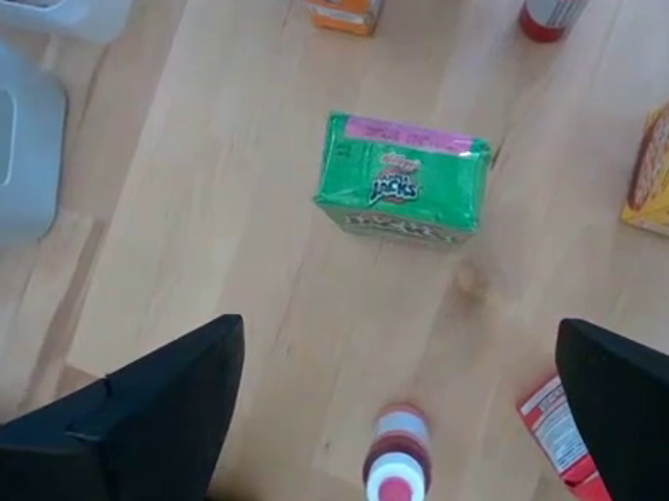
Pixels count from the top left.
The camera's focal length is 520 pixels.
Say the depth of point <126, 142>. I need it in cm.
37.4
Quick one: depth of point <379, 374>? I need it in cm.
34.0
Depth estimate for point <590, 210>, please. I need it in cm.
32.2
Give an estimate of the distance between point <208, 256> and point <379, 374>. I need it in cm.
14.0
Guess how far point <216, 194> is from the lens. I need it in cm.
36.2
